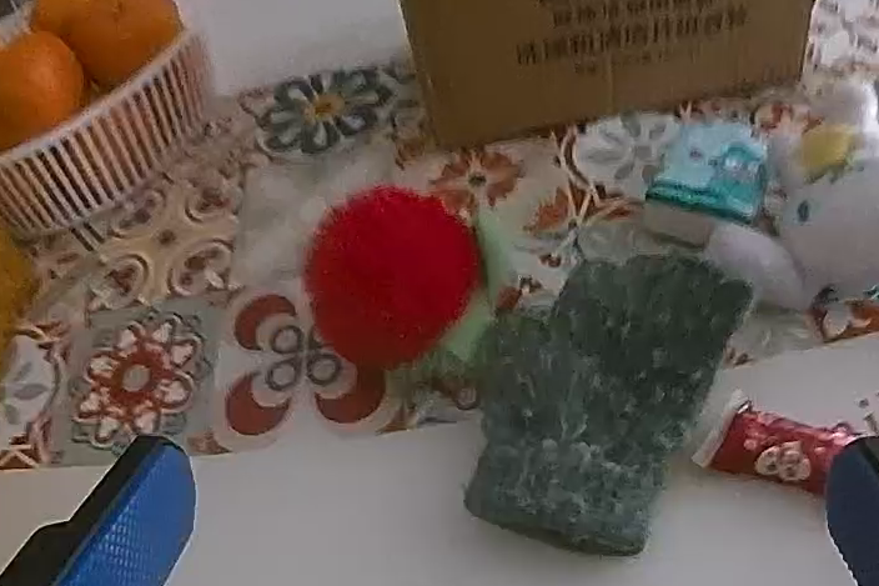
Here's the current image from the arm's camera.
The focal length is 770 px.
Viewing this image upside down (turned, not mirrored), which side of the white plush toy is the red pompom on, right or left?
=> right
If I'm looking into the lens and want the white plush toy moved next to the red pompom, do I move it to my left or right?
=> right
